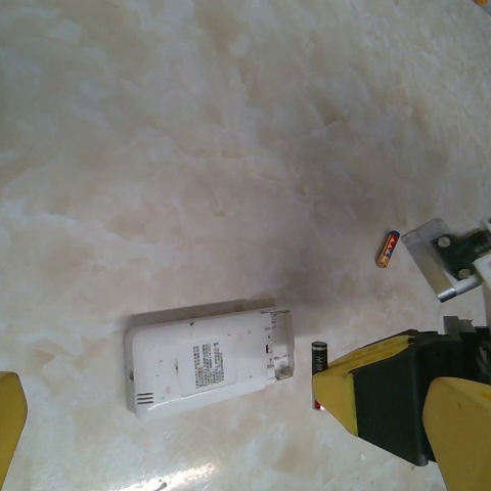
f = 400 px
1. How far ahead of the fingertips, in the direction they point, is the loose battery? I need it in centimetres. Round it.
28
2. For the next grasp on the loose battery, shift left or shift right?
right
